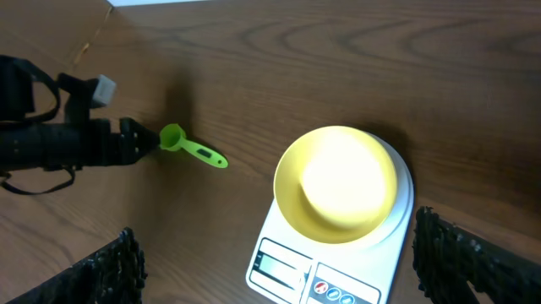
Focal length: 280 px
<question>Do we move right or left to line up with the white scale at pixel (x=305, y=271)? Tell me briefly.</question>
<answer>Right, as far as I can tell.</answer>
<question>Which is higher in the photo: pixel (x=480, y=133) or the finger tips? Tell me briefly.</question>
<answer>Pixel (x=480, y=133) is higher in the photo.</answer>
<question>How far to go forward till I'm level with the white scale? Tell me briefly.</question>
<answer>The white scale: 15cm.</answer>
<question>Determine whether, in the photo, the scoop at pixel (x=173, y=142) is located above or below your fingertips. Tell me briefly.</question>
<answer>The scoop at pixel (x=173, y=142) appears above the fingertips in the photo.</answer>
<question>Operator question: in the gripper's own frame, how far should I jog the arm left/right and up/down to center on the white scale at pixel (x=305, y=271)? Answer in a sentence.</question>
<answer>Shift 4cm to the right and 18cm down.</answer>
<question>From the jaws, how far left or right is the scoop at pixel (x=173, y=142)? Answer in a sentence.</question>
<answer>That's 16cm to the left.</answer>
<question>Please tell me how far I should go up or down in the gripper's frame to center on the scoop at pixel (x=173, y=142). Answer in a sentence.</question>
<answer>It's 11cm down in the gripper's frame.</answer>
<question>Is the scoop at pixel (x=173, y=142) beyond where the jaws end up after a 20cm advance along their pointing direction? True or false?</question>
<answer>true</answer>
